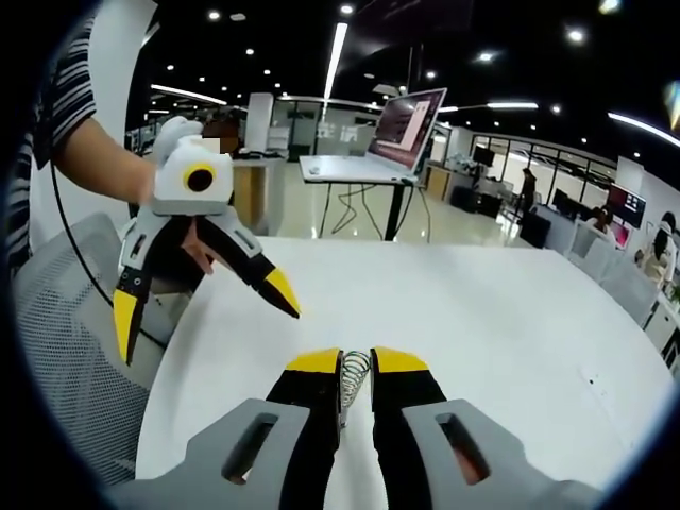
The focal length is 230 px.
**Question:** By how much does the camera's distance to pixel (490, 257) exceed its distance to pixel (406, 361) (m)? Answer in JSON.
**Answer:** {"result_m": 0.44}

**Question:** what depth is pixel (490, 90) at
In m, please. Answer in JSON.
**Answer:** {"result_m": 2.88}

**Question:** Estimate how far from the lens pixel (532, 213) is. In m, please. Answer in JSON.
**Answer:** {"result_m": 3.10}

